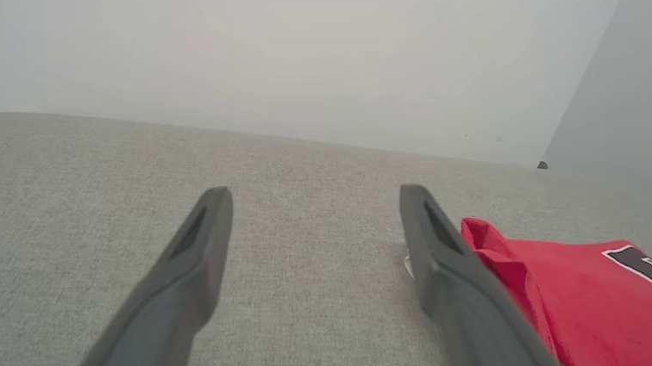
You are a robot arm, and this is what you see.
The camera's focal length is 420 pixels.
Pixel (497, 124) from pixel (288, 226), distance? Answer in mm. My estimate is 530 mm.
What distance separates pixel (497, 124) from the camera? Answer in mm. It's roughly 719 mm from the lens.
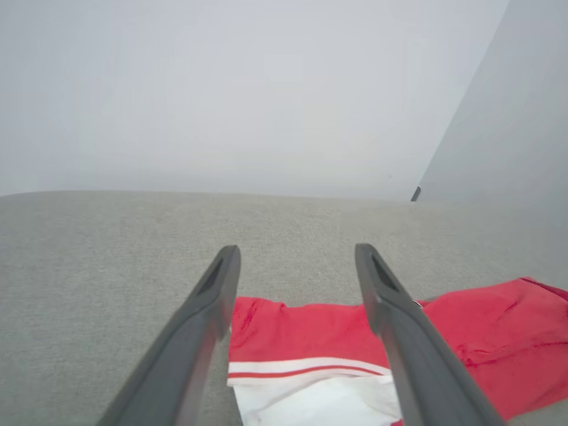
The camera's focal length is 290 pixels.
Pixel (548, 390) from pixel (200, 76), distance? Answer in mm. My estimate is 637 mm.
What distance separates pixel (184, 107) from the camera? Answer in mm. It's roughly 548 mm from the lens.
